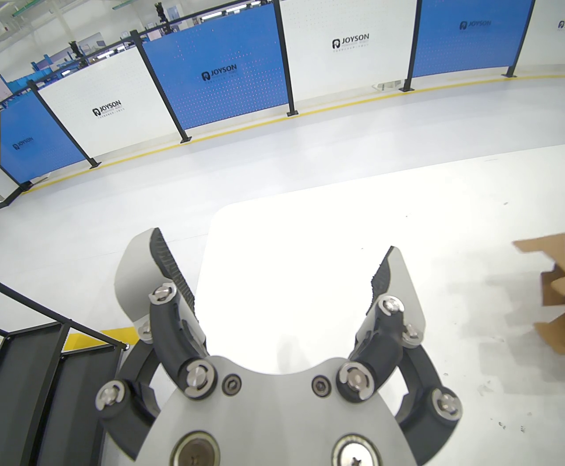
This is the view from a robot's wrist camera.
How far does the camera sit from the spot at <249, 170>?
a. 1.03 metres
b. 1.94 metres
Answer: b
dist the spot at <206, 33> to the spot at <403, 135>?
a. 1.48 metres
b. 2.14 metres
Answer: b
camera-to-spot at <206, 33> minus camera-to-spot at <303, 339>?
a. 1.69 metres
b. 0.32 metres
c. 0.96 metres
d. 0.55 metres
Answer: a
